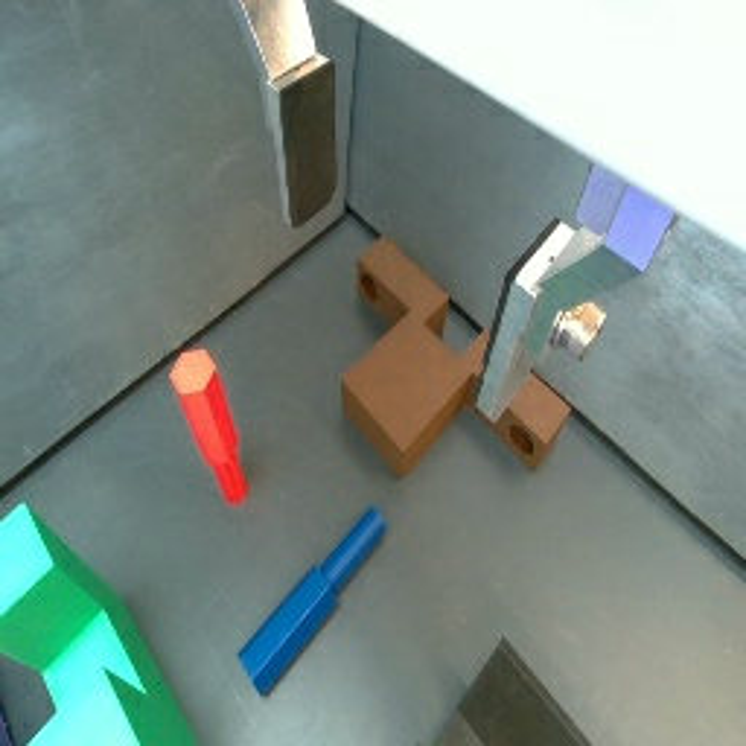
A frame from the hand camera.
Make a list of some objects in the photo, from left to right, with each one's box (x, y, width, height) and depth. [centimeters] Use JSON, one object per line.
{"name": "green plastic block", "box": [0, 504, 195, 242], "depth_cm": 19.8}
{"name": "red hexagonal peg", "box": [169, 350, 82, 154], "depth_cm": 22.3}
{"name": "brown block", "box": [341, 315, 134, 160], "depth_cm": 30.6}
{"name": "brown block", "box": [358, 239, 91, 96], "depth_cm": 35.4}
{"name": "brown block", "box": [481, 373, 90, 96], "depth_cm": 29.5}

